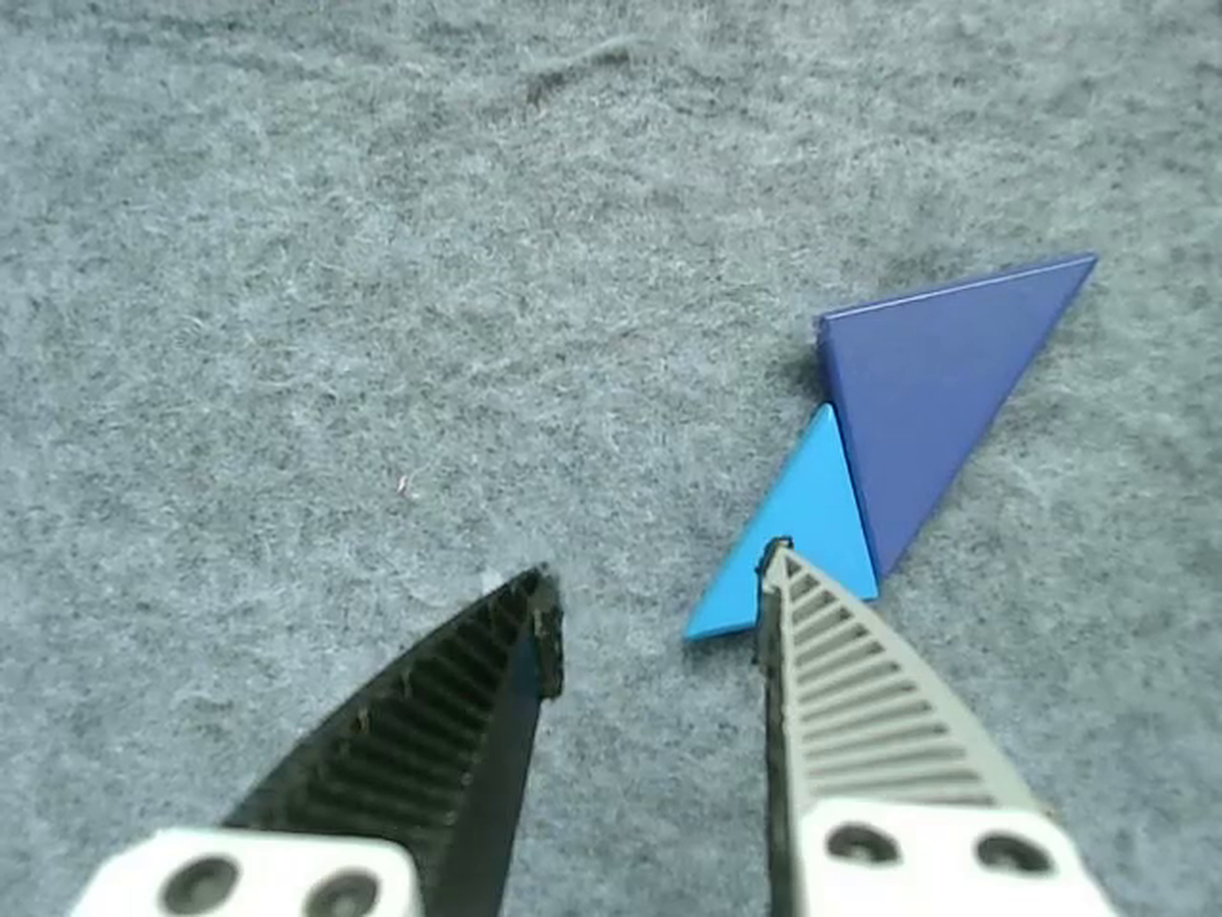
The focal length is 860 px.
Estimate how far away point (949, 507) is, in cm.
15.4
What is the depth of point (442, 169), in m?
0.161
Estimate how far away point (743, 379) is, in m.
0.157
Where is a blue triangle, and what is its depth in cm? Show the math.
Pixel: (923, 367)
Endpoints: (830, 313), (991, 420)
Size in the image = sqrt((991 - 830)^2 + (420 - 313)^2) = 193 px
True size ≈ 3.2 cm
Distance = focal length * true size / size in the image = 860 * 3.2 / 193 = 14.3 cm
